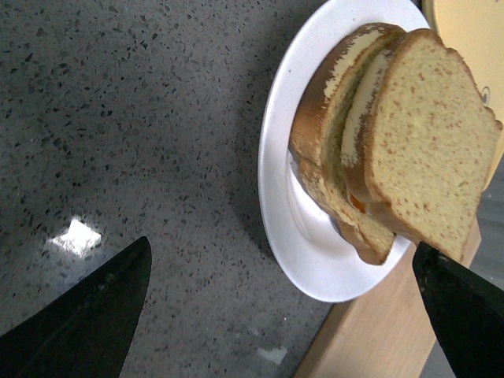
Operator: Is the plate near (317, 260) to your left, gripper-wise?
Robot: No.
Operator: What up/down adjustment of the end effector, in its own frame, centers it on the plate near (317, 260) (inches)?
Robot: 2.6 in down.
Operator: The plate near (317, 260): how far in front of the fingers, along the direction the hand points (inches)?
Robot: 2.7 in.
